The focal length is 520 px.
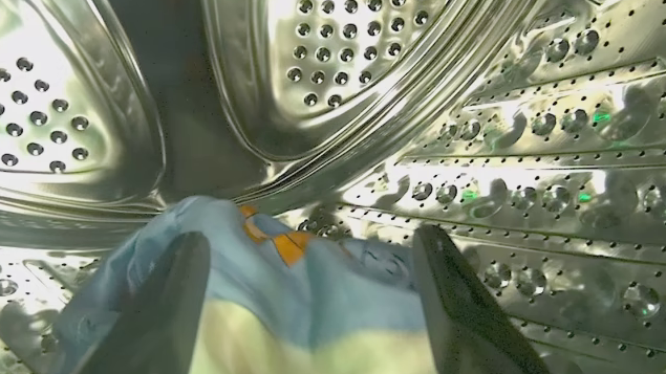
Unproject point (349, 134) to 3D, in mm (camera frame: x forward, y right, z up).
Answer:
(314, 10, 32)

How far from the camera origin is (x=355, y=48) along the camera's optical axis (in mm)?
290

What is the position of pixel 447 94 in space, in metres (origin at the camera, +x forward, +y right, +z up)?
(0.298, 0.066, 0.053)

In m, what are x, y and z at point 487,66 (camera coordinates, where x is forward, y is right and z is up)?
(0.288, 0.086, 0.068)

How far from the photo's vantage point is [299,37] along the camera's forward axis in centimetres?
27.6

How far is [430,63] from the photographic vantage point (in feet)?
0.981

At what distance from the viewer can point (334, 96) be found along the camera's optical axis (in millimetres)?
303

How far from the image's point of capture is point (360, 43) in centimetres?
28.9

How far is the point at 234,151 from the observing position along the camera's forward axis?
0.978 feet

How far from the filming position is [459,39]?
0.291 m

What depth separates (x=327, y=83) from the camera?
0.295m

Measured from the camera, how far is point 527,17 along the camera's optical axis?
0.890 feet
